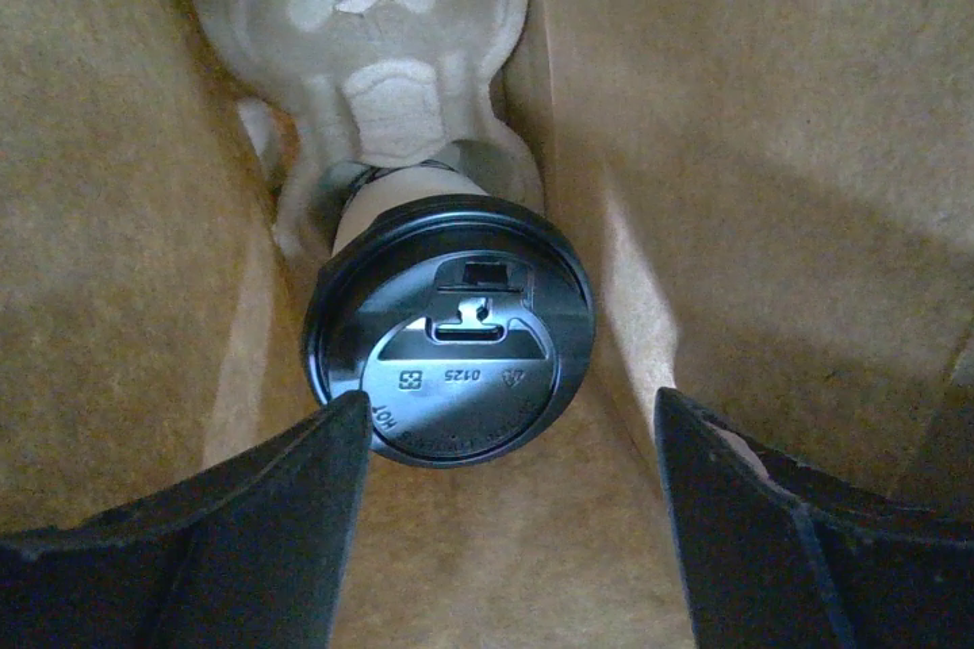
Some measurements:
Q: Are the gripper and the black lid @ 451,318 aligned to within 0.82 cm?
A: No
Q: How much approach distance remains between the fingertips and the black lid @ 451,318?
A: 1.6 cm
